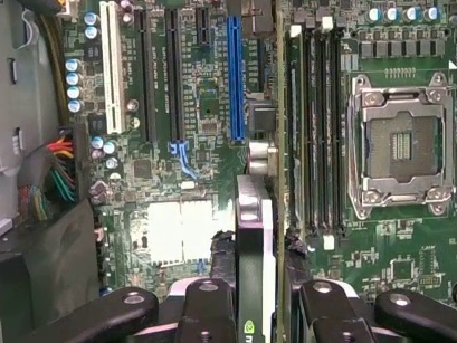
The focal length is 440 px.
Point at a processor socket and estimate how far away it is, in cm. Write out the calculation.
Location: (399, 141)
Edges: (399, 88), (402, 204)
Span in the image = sqrt((402 - 399)^2 + (204 - 88)^2) = 116 px
Real span ≈ 8.3 cm
Distance from the camera = focal length * real span / span in the image = 440 * 8.3 / 116 = 31.5 cm
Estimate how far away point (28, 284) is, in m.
0.193
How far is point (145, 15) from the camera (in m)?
0.294
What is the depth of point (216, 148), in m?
0.307
